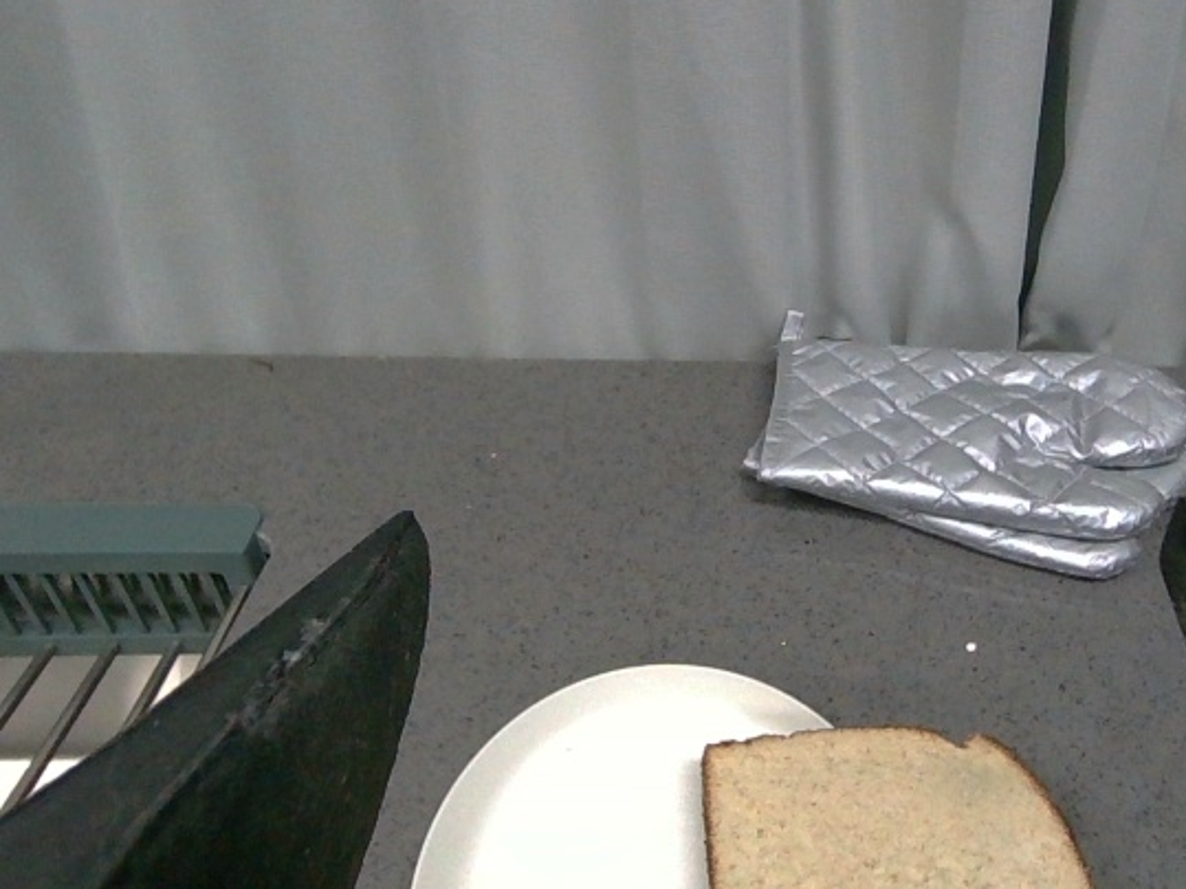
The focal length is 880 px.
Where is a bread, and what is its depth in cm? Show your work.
Position in the image: (848, 806)
Edges: (705, 808), (1055, 808)
Size in pixels = 1055 − 705 = 350 px
True size ≈ 13.3 cm
Depth = focal length × true size ÷ size in pixels = 880 × 13.3 ÷ 350 = 33.4 cm
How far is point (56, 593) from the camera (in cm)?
45.3
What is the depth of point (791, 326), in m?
0.608
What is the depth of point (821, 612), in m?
0.449
